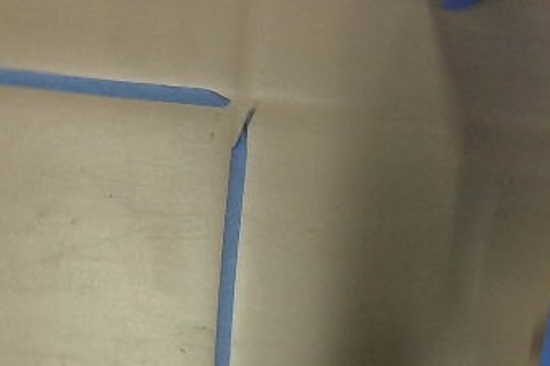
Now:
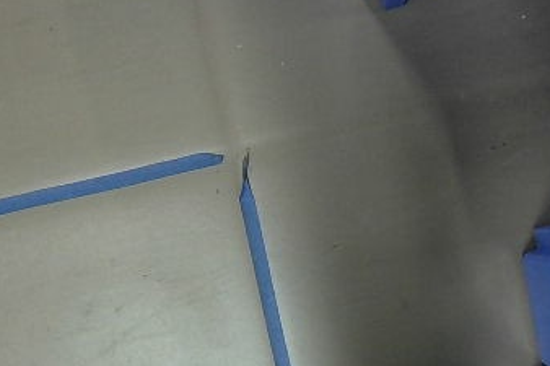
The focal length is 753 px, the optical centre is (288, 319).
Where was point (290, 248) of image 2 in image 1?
[268, 216]
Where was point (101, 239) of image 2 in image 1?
[79, 145]
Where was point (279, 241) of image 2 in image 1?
[259, 206]
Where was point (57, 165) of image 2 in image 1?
[55, 52]
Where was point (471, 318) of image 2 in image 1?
[422, 342]
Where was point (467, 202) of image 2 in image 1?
[457, 229]
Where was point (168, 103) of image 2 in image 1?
[190, 26]
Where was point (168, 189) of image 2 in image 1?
[163, 116]
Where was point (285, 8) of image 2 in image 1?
out of view
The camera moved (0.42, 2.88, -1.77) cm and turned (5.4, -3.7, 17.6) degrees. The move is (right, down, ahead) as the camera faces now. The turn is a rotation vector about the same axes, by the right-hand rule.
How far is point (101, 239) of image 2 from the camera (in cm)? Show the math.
Same point in image 1: (79, 145)
Lens distortion: small
Without the rotation = (79, 145) rotated by (-5.4, 3.7, -17.6) degrees = (102, 281)
Shift in y = 281 - 239 = 42 px
Pixels from centre = 281 - 319 = -38 px
Depth = (focal length × move down - pixels from centre × move ahead) / shift = (753 × 2.88 - (-38) × (-1.77)) / 42 = (2168.64 - 67.26) / 42 = 2101.38 / 42 = 50.0 cm
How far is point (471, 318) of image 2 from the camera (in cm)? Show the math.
Same point in image 1: (422, 342)
Lens distortion: small
Without the rotation = (422, 342) rotated by (-5.4, 3.7, -17.6) degrees = (484, 363)
Shift in y = 363 - 318 = 45 px
Pixels from centre = 363 - 319 = 44 px
Depth = (focal length × move down - pixels from centre × move ahead) / shift = (753 × 2.88 - 44 × (-1.77)) / 45 = (2168.64 - (-77.88)) / 45 = 2246.52 / 45 = 49.9 cm
